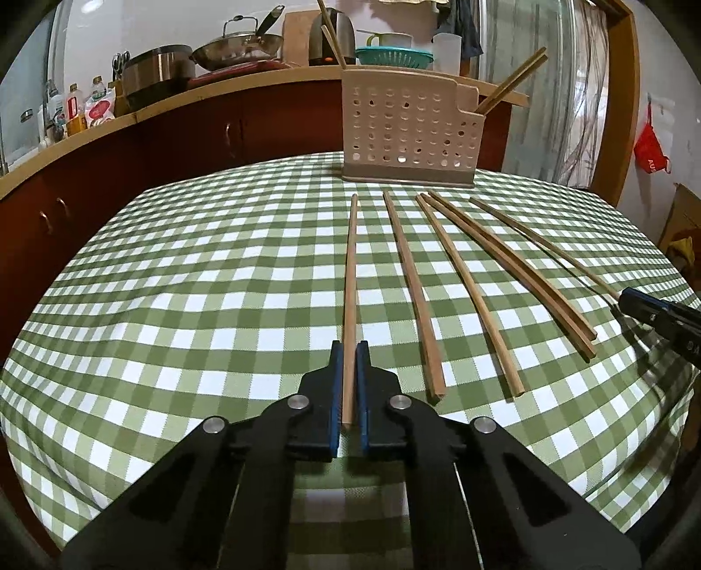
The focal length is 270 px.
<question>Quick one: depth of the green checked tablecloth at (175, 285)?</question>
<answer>17 cm</answer>
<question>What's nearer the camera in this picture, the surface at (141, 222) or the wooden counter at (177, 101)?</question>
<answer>the surface at (141, 222)</answer>
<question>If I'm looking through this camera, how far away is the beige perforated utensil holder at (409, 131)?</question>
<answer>28 cm</answer>
